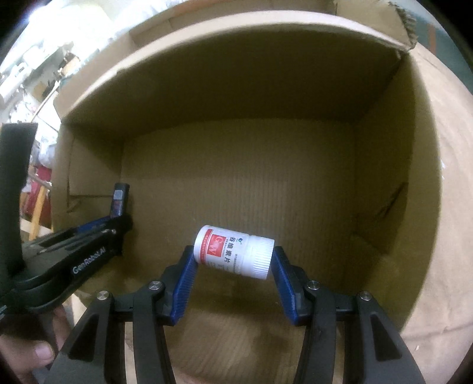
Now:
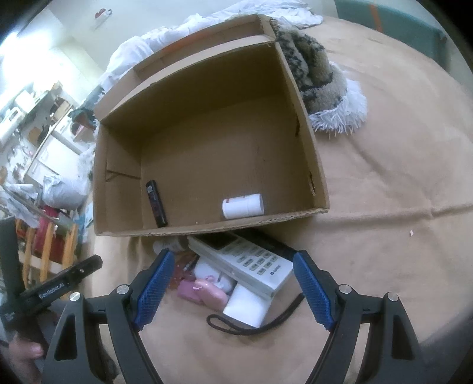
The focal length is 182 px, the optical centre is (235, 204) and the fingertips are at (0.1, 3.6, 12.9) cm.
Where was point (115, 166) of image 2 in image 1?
[81, 187]
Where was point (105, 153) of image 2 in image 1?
[68, 169]
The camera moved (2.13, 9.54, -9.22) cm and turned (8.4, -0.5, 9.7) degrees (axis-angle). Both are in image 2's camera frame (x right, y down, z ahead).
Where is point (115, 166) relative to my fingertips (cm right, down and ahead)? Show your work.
In image 1: (81, 187)
Lens distortion: too large to triangulate
Depth by eye ≈ 25.0 cm
Right of the camera ≈ -19.9 cm
Down from the camera ≈ -6.3 cm
From the fingertips = (right, down, depth) - fingertips = (-19.9, -6.3, 25.0) - (0.1, 3.6, 12.9) = (-20.0, -9.9, 12.1) cm
Would closing now pinch that exact spot? no
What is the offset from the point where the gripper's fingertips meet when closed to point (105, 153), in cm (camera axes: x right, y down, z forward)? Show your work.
In image 1: (68, 169)
Lens distortion: too large to triangulate
Depth by eye ≈ 23.1 cm
Right of the camera ≈ -20.9 cm
Down from the camera ≈ -8.3 cm
From the fingertips = (right, down, depth) - fingertips = (-20.9, -8.3, 23.1) - (0.1, 3.6, 12.9) = (-21.0, -11.9, 10.2) cm
Would closing now pinch that exact spot? no
